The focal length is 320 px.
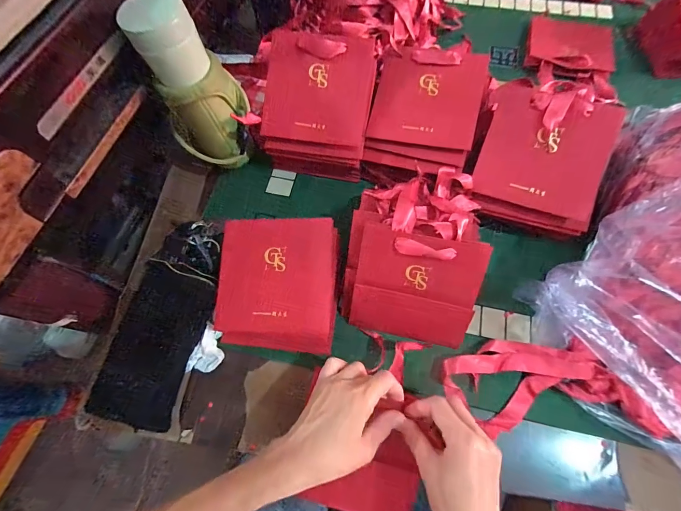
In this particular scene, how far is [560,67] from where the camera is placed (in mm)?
543

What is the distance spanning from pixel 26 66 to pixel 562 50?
0.739 metres

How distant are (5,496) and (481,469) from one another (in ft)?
3.355

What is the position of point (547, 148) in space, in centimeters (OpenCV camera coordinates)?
(25.3, -13.1, 39.3)

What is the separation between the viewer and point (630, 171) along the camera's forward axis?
0.413 m

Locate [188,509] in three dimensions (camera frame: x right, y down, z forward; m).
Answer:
(-0.127, 0.212, 0.268)

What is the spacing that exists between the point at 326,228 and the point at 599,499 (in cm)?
40.9

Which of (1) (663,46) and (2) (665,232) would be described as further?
(1) (663,46)

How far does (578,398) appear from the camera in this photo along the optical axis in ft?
1.187

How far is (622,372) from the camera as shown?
12.19 inches

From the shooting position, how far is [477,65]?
16.84 inches

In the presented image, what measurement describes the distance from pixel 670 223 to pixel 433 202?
247 mm

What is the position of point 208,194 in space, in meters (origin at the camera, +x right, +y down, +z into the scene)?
(-0.205, -0.095, 0.498)

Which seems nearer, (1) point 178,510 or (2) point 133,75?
(1) point 178,510

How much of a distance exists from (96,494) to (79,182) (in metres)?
0.923

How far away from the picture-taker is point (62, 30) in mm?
289

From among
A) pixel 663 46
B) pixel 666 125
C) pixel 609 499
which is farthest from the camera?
pixel 663 46

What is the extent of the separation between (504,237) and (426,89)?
0.231 m

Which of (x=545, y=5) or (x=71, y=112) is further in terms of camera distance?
(x=545, y=5)

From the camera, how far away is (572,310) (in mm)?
314

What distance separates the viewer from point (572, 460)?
355 mm

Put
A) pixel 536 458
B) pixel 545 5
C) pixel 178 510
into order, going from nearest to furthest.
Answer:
1. pixel 178 510
2. pixel 536 458
3. pixel 545 5

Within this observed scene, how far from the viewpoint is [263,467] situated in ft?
0.901
